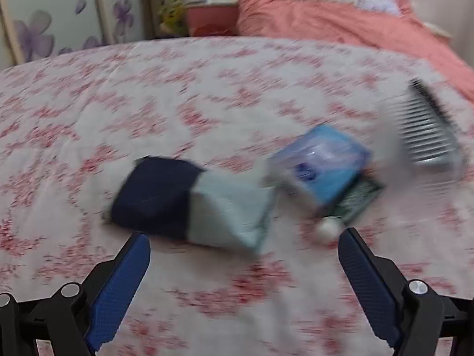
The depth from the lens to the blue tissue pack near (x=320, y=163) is 19 centimeters.
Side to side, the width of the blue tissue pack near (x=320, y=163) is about 5 centimeters.
